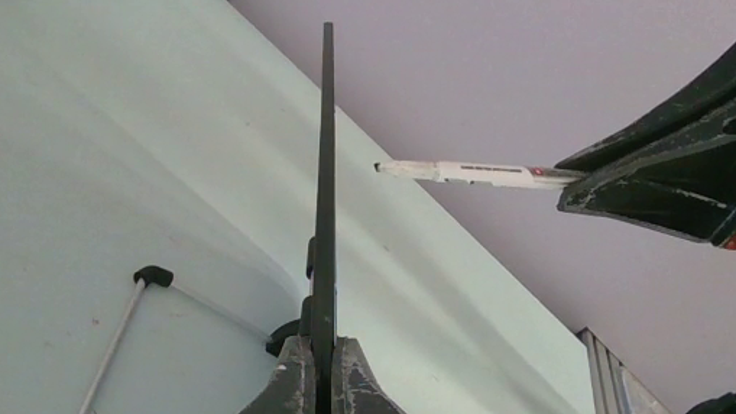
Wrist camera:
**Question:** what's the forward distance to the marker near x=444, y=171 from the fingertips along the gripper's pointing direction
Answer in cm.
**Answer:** Approx. 14.7 cm.

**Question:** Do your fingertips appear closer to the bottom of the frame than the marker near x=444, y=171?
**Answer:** Yes.

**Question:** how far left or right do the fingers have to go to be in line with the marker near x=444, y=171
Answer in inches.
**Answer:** Should be 2.1 in to the right.

